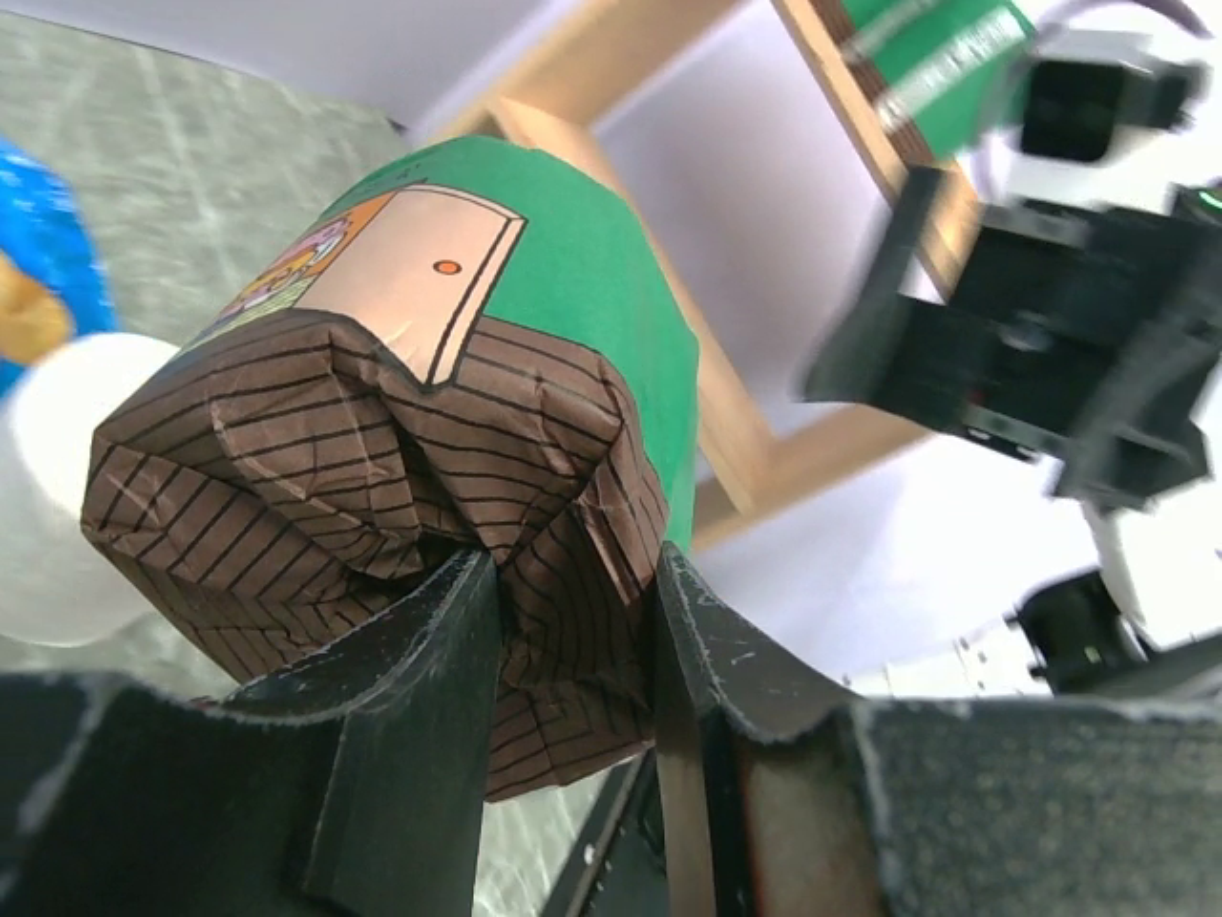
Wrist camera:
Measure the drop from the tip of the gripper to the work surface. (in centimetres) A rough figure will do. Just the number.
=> 31
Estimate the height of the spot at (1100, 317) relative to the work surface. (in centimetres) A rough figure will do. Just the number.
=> 44
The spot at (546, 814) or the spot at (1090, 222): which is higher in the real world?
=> spot at (1090, 222)
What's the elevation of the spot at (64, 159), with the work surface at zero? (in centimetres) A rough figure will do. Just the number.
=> 0
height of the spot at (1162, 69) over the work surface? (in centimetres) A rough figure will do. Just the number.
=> 49
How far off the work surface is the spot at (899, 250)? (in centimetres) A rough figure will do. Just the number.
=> 39
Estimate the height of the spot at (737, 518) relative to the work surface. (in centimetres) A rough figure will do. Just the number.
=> 20
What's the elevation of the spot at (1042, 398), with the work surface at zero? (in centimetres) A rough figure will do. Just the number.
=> 41
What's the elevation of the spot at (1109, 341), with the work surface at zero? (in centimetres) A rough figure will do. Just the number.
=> 44
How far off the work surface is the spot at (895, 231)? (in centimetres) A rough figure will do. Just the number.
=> 40
